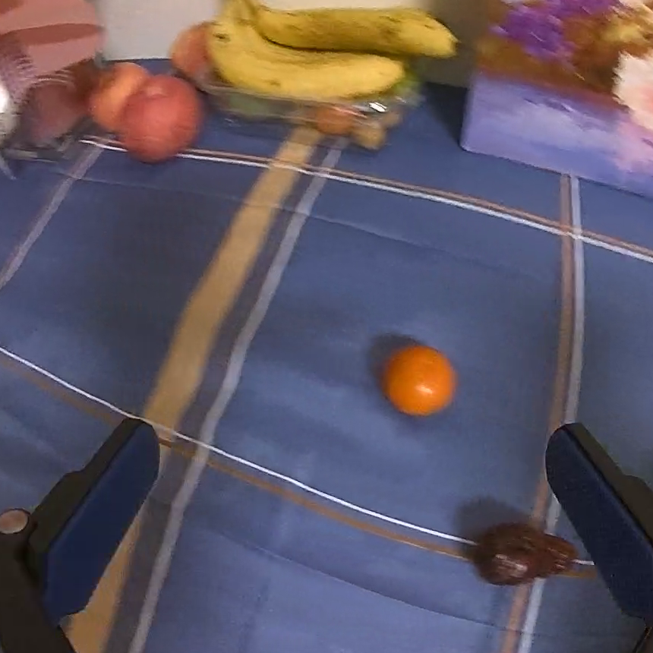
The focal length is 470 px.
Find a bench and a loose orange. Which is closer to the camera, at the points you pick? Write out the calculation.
Bench: pixel (266, 245), depth ~ 31.8 cm
Loose orange: pixel (417, 380), depth ~ 23.6 cm
Comparison: 23.6 < 31.8
Closer: loose orange
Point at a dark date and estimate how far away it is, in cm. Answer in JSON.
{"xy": [524, 554], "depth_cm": 18.5}
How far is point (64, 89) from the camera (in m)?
0.359
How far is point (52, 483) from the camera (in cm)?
22.5
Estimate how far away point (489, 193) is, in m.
0.341
